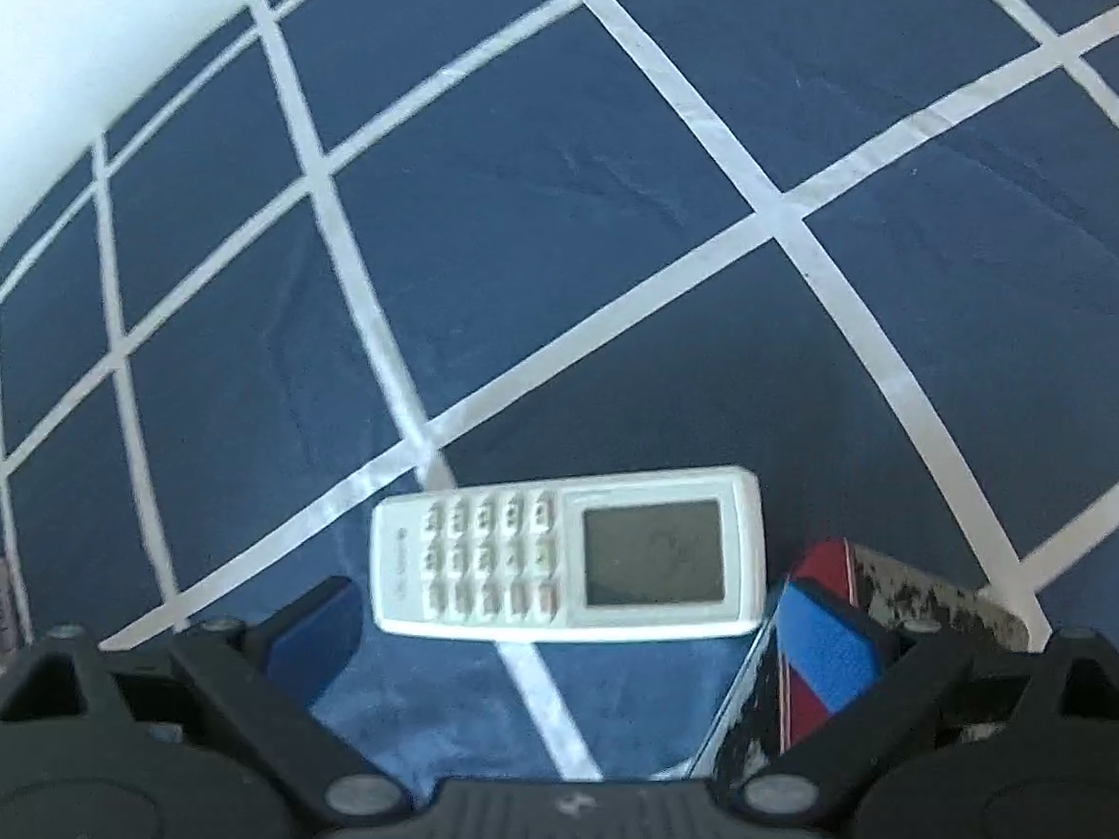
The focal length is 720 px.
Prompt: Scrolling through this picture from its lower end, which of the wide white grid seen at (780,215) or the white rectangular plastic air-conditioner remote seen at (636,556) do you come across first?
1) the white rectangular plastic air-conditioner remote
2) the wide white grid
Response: 1

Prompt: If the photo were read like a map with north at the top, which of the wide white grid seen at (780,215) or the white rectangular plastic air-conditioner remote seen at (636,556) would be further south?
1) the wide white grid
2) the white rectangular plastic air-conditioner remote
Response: 2

